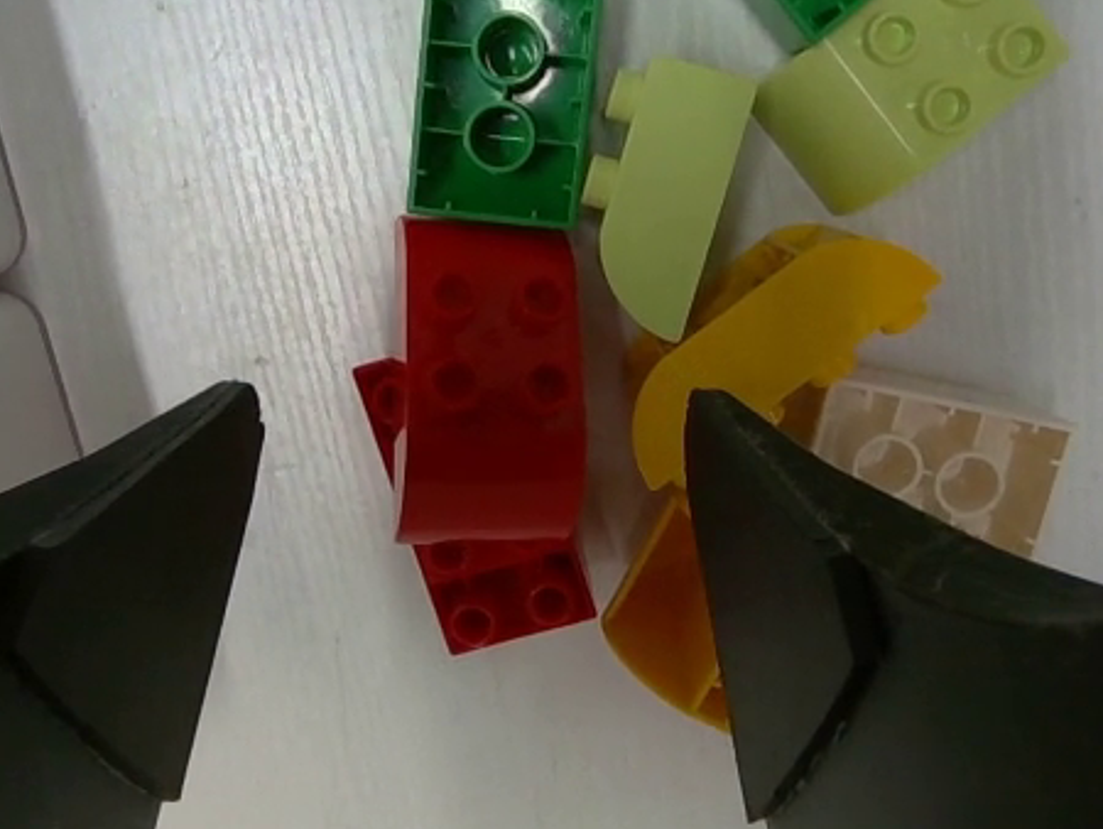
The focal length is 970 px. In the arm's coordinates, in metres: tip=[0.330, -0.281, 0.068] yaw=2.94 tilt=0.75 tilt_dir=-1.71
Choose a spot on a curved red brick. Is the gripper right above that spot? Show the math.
Curved red brick: at (488, 371)
Where the gripper would land: (475, 389)
Offset right in the picture: about 0.002 m
Offset up in the picture: about 0.002 m
Picture right, in the arm's axes = (cos(yaw), sin(yaw)) = (cos(2.94), sin(2.94)) = (-0.980, 0.200)
Picture up, in the arm's axes = (-sin(yaw), cos(yaw)) = (-0.200, -0.980)
Move = offset right * picture right + offset up * picture up = 0.002 * (-0.980, 0.200) + 0.002 * (-0.200, -0.980) = (-0.002, -0.002) m
Target = tip + move = (0.330, -0.281) + (-0.002, -0.002) = (0.328, -0.283) m
Distance to move = sqrt((-0.002)^2 + (-0.002)^2) = 0.003 m
Lined up (within 0.02 m)? 0.003 < 0.02, so yes
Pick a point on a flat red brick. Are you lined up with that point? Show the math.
Flat red brick: at (515, 592)
Where the gripper would land: (475, 389)
Offset right in the picture: about 0.005 m
Offset up in the picture: about -0.047 m
Picture right, in the arm's axes = (cos(yaw), sin(yaw)) = (cos(2.94), sin(2.94)) = (-0.980, 0.200)
Picture up, in the arm's axes = (-sin(yaw), cos(yaw)) = (-0.200, -0.980)
Move = offset right * picture right + offset up * picture up = 0.005 * (-0.980, 0.200) + (-0.047) * (-0.200, -0.980) = (0.005, 0.047) m
Target = tip + move = (0.330, -0.281) + (0.005, 0.047) = (0.335, -0.234) m
Distance to move = sqrt(0.005^2 + 0.047^2) = 0.047 m
Lined up (within 0.02 m)? 0.047 >= 0.02, so no
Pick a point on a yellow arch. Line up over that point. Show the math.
Yellow arch: at (790, 332)
Where the gripper would land: (475, 389)
Offset right in the picture: about 0.054 m
Offset up in the picture: about 0.008 m
Picture right, in the arm's axes = (cos(yaw), sin(yaw)) = (cos(2.94), sin(2.94)) = (-0.980, 0.200)
Picture up, in the arm's axes = (-sin(yaw), cos(yaw)) = (-0.200, -0.980)
Move = offset right * picture right + offset up * picture up = 0.054 * (-0.980, 0.200) + 0.008 * (-0.200, -0.980) = (-0.055, 0.003) m
Target = tip + move = (0.330, -0.281) + (-0.055, 0.003) = (0.275, -0.278) m
Distance to move = sqrt((-0.055)^2 + 0.003^2) = 0.055 m
Already lined up (within 0.02 m)? 0.055 >= 0.02, so no
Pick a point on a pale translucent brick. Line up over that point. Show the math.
Pale translucent brick: at (949, 469)
Where the gripper would land: (475, 389)
Offset right in the picture: about 0.089 m
Offset up in the picture: about -0.020 m
Picture right, in the arm's axes = (cos(yaw), sin(yaw)) = (cos(2.94), sin(2.94)) = (-0.980, 0.200)
Picture up, in the arm's axes = (-sin(yaw), cos(yaw)) = (-0.200, -0.980)
Move = offset right * picture right + offset up * picture up = 0.089 * (-0.980, 0.200) + (-0.020) * (-0.200, -0.980) = (-0.083, 0.037) m
Target = tip + move = (0.330, -0.281) + (-0.083, 0.037) = (0.247, -0.244) m
Distance to move = sqrt((-0.083)^2 + 0.037^2) = 0.091 m
Already lined up (within 0.02 m)? 0.091 >= 0.02, so no
